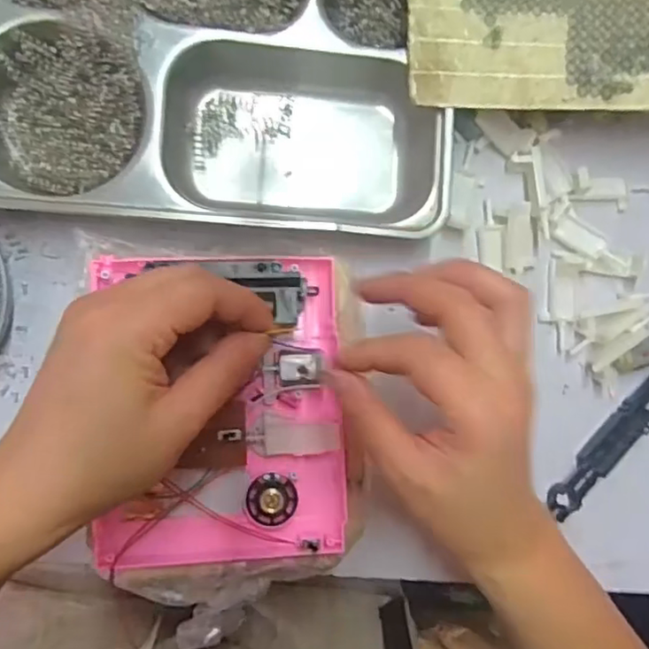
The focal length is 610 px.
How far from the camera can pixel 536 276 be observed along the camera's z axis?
1.307 ft

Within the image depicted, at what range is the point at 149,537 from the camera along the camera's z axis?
319 millimetres

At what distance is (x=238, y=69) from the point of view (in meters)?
0.36

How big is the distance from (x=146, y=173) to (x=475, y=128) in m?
0.20

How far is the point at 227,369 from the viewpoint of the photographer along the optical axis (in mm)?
262

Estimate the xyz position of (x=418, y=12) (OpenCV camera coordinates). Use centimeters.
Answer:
(5.5, -18.2, 36.1)

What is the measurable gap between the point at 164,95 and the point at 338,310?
0.514 ft

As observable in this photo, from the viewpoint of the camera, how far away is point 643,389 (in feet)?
1.31

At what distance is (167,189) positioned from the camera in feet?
1.13

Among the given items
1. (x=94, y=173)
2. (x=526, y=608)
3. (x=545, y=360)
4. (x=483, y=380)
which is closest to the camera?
(x=483, y=380)

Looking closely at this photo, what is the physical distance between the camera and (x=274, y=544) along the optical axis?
12.88 inches

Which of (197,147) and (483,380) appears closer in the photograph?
(483,380)

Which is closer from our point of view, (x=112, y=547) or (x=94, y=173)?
(x=112, y=547)

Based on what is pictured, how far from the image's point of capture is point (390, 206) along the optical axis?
0.39 m

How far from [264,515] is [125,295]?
153 mm

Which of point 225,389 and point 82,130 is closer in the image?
point 225,389

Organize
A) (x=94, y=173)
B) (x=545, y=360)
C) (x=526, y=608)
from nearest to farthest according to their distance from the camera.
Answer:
1. (x=526, y=608)
2. (x=94, y=173)
3. (x=545, y=360)

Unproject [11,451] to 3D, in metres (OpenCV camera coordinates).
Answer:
(-0.124, 0.050, 0.236)

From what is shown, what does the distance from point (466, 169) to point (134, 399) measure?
26.6 cm

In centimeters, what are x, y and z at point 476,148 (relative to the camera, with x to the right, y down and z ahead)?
(9.8, -11.3, 39.5)

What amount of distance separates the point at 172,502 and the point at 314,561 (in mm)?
86

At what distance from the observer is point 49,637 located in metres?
0.39

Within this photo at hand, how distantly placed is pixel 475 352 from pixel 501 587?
11.6 centimetres
